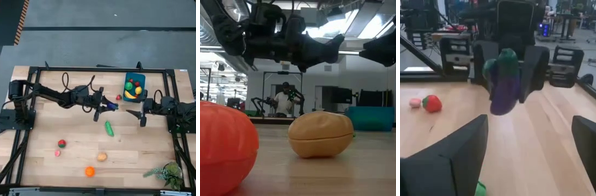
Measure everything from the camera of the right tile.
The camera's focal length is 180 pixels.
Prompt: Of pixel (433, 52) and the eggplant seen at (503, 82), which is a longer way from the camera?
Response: Pixel (433, 52) is the more distant one.

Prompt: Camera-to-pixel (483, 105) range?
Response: 52.7 centimeters or so.

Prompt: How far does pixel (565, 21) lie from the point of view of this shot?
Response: 479.3 centimeters from the camera.

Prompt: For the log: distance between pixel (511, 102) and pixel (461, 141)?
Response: Somewhere around 9.0 centimeters.

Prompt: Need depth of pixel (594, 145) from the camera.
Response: Depth: 7.9 centimeters.

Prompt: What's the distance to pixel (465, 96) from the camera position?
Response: I'd estimate 57.7 centimeters.

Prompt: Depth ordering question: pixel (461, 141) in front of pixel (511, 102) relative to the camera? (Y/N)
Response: Y.

